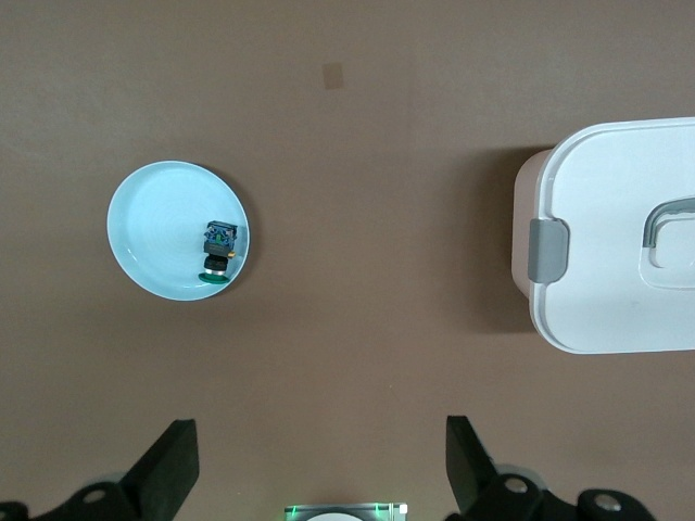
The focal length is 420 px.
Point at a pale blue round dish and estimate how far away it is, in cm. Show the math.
Pixel: (165, 203)
Opposite edges: (178, 161), (178, 300)
Size in pixels = 300 - 161 = 139 px
Actual size ~ 18.5 cm
Depth = focal length * actual size / size in pixels = 420 * 18.5 / 139 = 55.9 cm
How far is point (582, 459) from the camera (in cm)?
65.3
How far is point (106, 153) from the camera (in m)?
0.536
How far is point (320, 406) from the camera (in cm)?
62.9
